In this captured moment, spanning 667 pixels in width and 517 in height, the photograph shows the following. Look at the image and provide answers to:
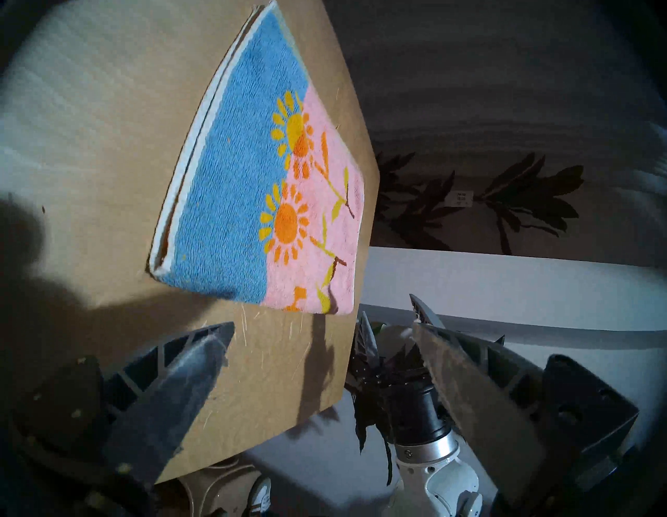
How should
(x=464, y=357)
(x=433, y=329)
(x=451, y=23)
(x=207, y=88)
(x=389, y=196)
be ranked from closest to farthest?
(x=464, y=357) < (x=433, y=329) < (x=207, y=88) < (x=451, y=23) < (x=389, y=196)

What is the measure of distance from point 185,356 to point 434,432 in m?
0.31

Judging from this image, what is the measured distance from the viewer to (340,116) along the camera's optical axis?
416mm

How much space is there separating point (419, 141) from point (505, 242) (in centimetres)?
63.7

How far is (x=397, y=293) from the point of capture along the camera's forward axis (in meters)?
0.82

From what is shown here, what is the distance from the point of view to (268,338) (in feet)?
0.92

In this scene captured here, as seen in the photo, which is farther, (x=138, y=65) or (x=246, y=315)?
(x=246, y=315)

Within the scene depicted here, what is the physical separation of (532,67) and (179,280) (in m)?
1.20

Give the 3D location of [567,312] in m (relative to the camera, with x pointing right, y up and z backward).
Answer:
(0.690, -0.160, -0.622)

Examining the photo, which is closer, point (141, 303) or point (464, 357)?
point (464, 357)

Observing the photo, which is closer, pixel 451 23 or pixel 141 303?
pixel 141 303

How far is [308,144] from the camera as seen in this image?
30.3cm

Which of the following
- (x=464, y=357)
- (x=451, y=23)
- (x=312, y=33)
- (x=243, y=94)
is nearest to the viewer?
(x=464, y=357)

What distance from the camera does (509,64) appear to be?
72.6 cm

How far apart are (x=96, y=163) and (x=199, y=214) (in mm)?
71

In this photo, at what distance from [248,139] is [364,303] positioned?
0.71 meters

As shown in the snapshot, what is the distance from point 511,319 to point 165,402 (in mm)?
851

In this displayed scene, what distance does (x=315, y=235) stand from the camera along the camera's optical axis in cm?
34.0

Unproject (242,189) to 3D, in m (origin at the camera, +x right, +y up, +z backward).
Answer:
(-0.073, 0.057, -0.210)

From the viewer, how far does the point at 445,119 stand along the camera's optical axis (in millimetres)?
1040

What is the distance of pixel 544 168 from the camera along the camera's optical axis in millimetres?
1133

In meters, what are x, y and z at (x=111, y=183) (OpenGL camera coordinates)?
(-0.123, 0.041, -0.124)

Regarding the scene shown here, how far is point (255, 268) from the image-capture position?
0.23 metres
